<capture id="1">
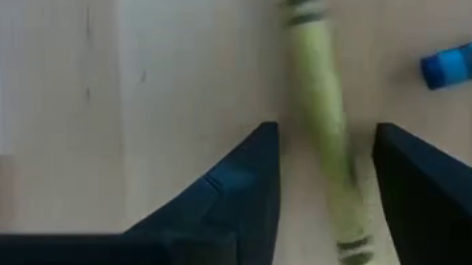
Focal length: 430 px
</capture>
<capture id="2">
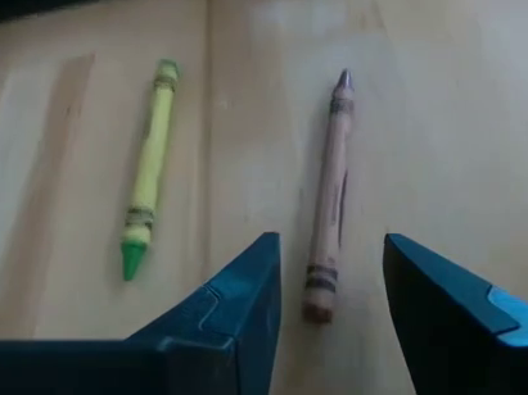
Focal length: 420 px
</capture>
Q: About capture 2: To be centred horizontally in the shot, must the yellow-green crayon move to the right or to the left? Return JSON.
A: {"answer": "right"}
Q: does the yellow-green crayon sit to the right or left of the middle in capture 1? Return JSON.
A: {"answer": "right"}
